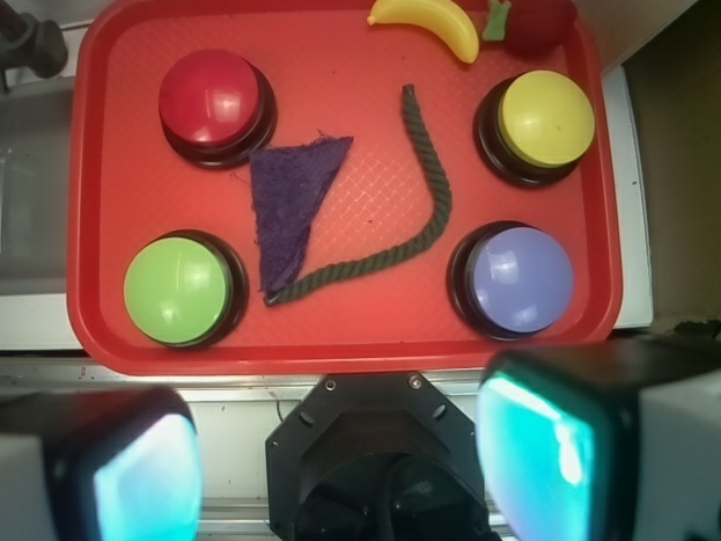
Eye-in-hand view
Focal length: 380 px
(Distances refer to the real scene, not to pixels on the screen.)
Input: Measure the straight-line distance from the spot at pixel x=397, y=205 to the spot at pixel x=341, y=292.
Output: 0.077 m
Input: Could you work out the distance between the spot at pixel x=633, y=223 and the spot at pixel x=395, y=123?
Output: About 0.210 m apart.
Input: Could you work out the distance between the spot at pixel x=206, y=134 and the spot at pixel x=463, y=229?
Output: My estimate is 0.195 m.
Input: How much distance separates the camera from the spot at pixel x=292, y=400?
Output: 0.281 m or so.
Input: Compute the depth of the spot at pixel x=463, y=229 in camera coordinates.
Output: Maybe 0.289 m.
